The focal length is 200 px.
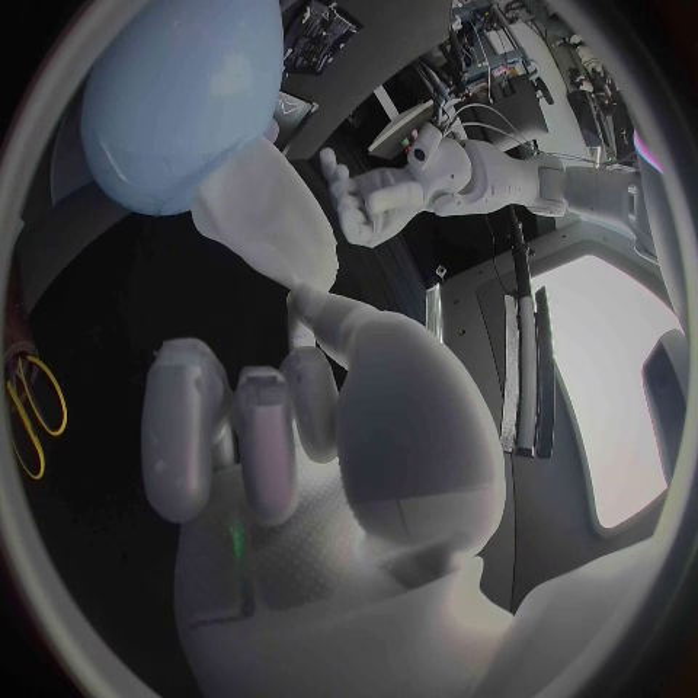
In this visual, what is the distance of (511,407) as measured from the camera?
1.201 feet

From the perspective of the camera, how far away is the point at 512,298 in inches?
17.76

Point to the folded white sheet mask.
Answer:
(269, 218)

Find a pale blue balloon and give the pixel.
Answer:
[182, 96]
